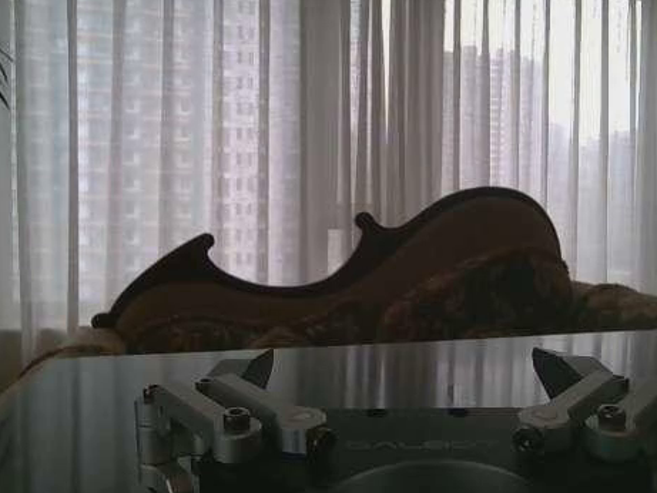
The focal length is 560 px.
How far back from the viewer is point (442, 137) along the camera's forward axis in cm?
269.3

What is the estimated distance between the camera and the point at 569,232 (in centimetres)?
283.6

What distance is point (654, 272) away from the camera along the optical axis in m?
2.98

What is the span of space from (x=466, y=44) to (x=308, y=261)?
4.310 feet

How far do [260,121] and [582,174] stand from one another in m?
1.68

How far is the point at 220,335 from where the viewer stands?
169.2cm

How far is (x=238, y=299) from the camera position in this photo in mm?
1895

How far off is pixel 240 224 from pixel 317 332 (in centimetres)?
90.0

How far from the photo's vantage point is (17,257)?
2.36 m

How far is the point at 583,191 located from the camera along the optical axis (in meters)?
2.85

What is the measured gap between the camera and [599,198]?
2867 mm

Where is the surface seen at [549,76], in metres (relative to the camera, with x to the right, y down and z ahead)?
(1.136, -0.879, 2.782)

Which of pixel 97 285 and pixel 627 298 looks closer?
pixel 627 298

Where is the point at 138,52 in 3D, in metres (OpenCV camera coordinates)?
(-0.790, -0.815, 2.387)

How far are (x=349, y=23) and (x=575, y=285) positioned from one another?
5.045 feet

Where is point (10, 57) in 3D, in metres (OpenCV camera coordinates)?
(-1.255, -0.750, 2.298)

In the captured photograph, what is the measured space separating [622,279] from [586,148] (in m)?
0.74

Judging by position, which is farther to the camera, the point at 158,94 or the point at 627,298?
the point at 158,94

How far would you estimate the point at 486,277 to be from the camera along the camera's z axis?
1.83 m

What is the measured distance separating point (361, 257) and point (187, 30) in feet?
4.14

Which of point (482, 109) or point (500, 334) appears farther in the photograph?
point (482, 109)
